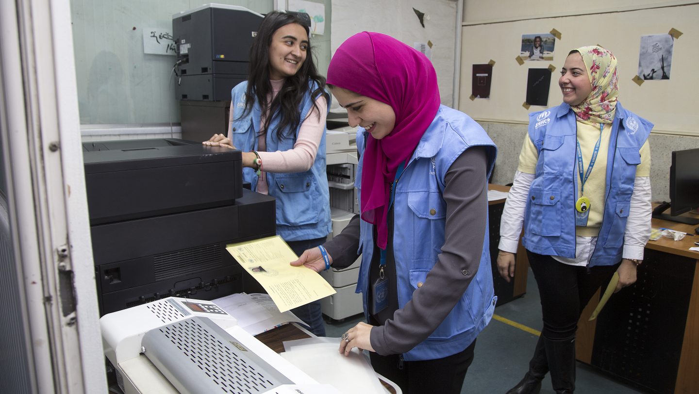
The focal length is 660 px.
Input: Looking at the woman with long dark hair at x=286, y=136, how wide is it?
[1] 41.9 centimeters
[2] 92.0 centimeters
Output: [1] 41.9 centimeters
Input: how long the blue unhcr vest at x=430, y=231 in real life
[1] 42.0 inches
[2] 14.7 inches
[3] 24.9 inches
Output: [3] 24.9 inches
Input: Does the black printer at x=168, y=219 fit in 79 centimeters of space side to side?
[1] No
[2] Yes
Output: [2] Yes
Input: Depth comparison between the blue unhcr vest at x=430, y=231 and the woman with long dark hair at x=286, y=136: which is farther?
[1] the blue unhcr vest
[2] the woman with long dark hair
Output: [2] the woman with long dark hair
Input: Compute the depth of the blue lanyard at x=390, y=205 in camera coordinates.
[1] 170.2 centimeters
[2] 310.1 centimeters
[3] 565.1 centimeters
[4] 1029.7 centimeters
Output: [1] 170.2 centimeters
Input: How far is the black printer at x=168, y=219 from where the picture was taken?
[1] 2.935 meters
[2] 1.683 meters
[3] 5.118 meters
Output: [2] 1.683 meters
